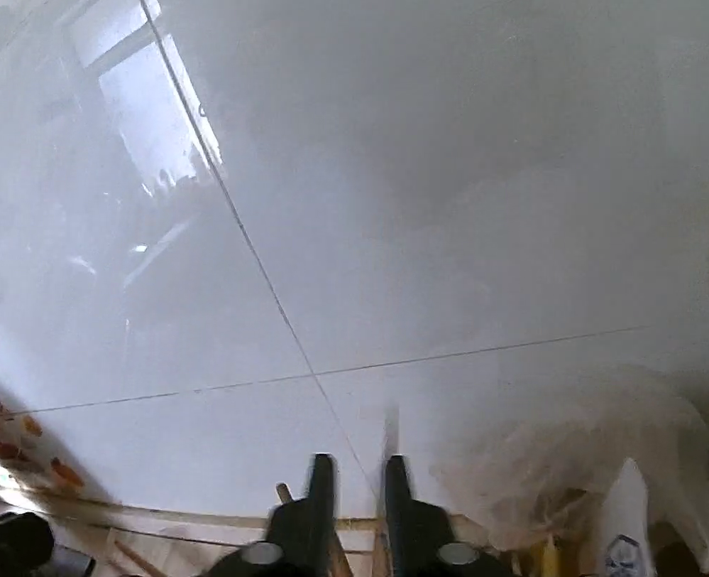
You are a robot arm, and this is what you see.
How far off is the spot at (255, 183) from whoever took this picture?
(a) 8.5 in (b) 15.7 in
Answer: (a) 8.5 in
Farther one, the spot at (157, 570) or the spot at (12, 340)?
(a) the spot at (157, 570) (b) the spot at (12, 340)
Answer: (a) the spot at (157, 570)
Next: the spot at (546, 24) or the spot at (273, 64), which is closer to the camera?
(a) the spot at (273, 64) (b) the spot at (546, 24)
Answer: (b) the spot at (546, 24)
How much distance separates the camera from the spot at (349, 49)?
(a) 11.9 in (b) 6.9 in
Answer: (b) 6.9 in
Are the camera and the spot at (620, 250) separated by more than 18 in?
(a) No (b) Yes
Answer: (a) No
